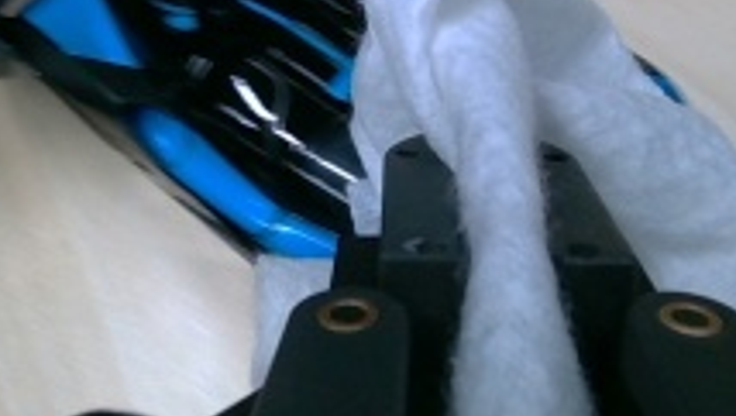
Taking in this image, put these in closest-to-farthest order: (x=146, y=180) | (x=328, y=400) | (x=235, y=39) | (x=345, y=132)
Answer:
(x=328, y=400), (x=345, y=132), (x=235, y=39), (x=146, y=180)

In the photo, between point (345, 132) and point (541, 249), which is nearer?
point (541, 249)

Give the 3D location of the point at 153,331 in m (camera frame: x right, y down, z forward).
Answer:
(-0.041, 0.023, 0.146)

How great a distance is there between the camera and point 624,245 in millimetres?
78

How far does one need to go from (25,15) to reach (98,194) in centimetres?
4.0

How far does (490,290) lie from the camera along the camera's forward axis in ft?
0.256

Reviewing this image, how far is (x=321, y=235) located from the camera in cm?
10.8

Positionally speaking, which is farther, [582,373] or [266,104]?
[266,104]

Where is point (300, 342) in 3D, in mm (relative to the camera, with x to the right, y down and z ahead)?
(-6, 12, 67)

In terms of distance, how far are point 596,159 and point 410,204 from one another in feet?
0.121

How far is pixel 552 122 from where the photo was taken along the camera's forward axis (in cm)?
10.9

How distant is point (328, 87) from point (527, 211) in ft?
0.173

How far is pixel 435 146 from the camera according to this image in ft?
0.313

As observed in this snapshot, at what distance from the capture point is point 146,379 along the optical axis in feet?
0.468

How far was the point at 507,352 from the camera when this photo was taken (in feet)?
0.242

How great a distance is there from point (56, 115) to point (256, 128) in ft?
0.238

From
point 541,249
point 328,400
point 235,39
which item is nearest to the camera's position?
point 328,400

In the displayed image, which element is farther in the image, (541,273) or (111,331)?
(111,331)

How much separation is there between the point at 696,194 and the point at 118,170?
0.118 m

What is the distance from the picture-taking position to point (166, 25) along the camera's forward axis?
144mm

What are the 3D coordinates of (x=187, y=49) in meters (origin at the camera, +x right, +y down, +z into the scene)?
(-0.034, -0.030, 0.142)

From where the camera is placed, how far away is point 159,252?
15.4 cm
